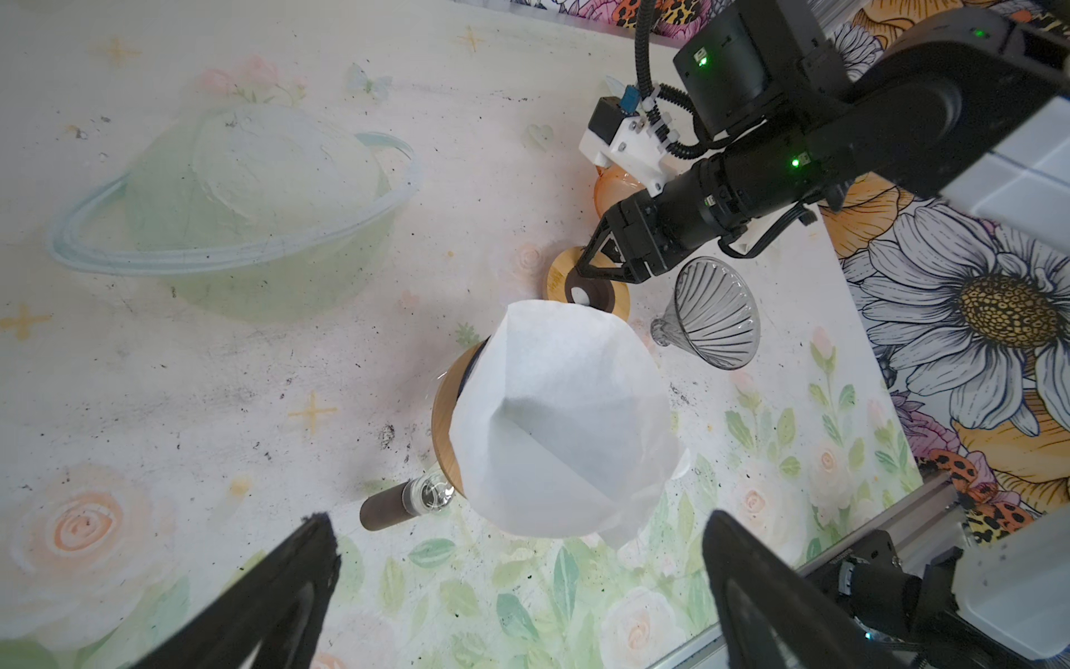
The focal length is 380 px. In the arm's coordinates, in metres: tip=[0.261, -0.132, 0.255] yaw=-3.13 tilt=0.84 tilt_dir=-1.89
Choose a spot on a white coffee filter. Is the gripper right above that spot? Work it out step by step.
White coffee filter: pixel (567, 428)
Spot straight below the gripper: (466, 508)
Offset right in the image ≈ 0.068 m
Offset up in the image ≈ 0.032 m
Image right, in the arm's axes = (cos(yaw), sin(yaw)) = (cos(-3.13), sin(-3.13)) = (-1.000, -0.012)
Image up, in the arm's axes = (-sin(yaw), cos(yaw)) = (0.012, -1.000)
Move = offset right × image right + offset up × image up = 0.068 × (-1.000, -0.012) + 0.032 × (0.012, -1.000) = (-0.068, -0.033) m
Goal = tip + move = (0.261, -0.132) + (-0.068, -0.033) = (0.193, -0.165) m
Distance to move = √((-0.068)² + (-0.033)²) = 0.076 m
Lined up (within 0.02 m)? 0.076 ≥ 0.02, so no
